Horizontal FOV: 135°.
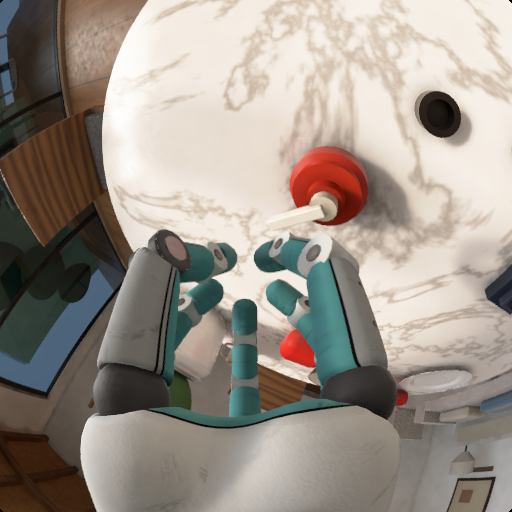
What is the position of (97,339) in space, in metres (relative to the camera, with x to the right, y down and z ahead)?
(-2.614, 1.377, 2.720)

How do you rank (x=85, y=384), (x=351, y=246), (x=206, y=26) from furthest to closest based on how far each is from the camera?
(x=85, y=384) > (x=351, y=246) > (x=206, y=26)

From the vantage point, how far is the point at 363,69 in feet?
0.448

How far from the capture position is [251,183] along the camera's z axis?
0.293 m

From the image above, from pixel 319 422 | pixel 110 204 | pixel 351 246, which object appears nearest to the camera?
pixel 319 422

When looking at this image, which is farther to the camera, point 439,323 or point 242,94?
point 439,323

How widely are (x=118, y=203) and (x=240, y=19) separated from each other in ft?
1.624

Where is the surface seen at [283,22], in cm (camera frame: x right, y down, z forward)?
(2.8, -23.6, 12.5)

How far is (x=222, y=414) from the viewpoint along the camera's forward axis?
240.5cm

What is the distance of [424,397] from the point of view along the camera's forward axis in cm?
168.5

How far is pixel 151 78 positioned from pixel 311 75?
226 mm

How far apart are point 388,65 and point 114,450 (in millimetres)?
282

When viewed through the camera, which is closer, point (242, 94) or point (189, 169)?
point (242, 94)

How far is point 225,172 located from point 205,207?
3.46 inches

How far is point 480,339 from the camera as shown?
0.942 ft

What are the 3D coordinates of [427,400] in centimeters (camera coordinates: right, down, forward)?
(206.8, 174.2, 160.6)

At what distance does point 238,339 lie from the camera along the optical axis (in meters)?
0.139

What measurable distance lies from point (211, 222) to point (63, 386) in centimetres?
398.3

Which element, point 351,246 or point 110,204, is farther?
point 110,204

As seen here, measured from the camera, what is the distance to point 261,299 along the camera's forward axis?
0.505 m

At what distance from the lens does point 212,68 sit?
0.614 feet

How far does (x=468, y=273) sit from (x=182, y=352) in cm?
65.1

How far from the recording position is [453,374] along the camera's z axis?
41.7 centimetres
